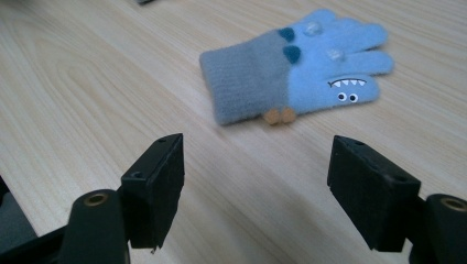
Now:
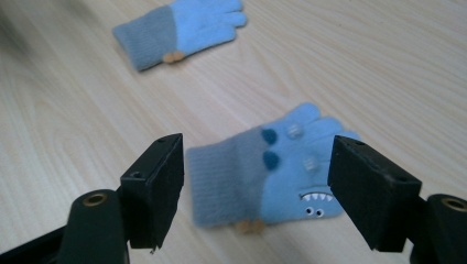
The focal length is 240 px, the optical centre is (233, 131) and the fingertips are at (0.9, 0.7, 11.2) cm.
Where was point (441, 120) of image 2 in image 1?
out of view
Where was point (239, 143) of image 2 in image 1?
[255, 45]
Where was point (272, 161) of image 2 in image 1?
[294, 54]
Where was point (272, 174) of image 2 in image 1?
[295, 67]
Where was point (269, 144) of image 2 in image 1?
[287, 42]
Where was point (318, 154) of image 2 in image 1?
[342, 47]
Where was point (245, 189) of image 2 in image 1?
[268, 82]
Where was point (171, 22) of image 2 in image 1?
out of view
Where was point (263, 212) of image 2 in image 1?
[292, 100]
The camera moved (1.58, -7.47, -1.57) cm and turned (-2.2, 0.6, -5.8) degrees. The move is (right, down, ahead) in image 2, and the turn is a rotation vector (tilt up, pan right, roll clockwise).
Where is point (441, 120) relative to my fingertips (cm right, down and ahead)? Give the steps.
In image 1: out of view, so can't triangulate
Estimated depth: about 20.4 cm
Right of the camera: about 17.9 cm
Down from the camera: about -1.0 cm
From the fingertips = (right, down, depth) - fingertips = (17.9, -1.0, 20.4) - (0.9, 0.7, 11.2) = (17.0, -1.7, 9.2) cm
Between the fingers? no
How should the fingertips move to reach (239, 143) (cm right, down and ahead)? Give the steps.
In image 1: (255, 45)
Lens distortion: small
Corrected for the turn = (255, 45) rotated by (2.2, -0.6, 5.8) degrees = (262, 37)
Shift in y = 37 - 143 = -106 px
Pixels from centre = 37 - 131 = -94 px
Depth = (focal length * move down - pixels from centre * move ahead) / shift = (240 * (-7.47) - (-94) * (-1.57)) / (-106) = (-1792.8 - 147.58) / (-106) = -1940.38 / (-106) = 18.3 cm
Right of the camera = (x - centre x) * depth / focal length = (239 - 233) * 18.3 / 240 = 0.5 cm
Down from the camera = (y - centre y) * depth / focal length = (143 - 131) * 18.3 / 240 = 0.9 cm
From the fingertips = (right, down, depth) - fingertips = (0.5, 0.9, 18.3) - (0.9, 0.7, 11.2) = (-0.4, 0.2, 7.1) cm
Between the fingers? no
